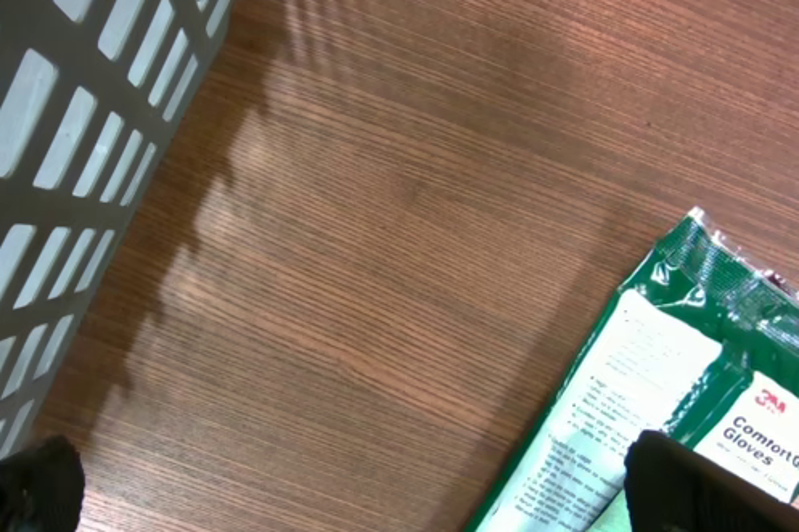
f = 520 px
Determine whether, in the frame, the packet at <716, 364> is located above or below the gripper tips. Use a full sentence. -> The packet at <716, 364> appears above the gripper tips in the frame.
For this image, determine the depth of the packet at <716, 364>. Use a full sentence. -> The z-distance from the camera to the packet at <716, 364> is 24.5 cm.
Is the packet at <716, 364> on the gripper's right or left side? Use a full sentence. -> The side of the gripper that the packet at <716, 364> is on is the right.
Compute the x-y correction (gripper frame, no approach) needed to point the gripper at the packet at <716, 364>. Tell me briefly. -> Shift 17.1 cm right and 7.2 cm down.
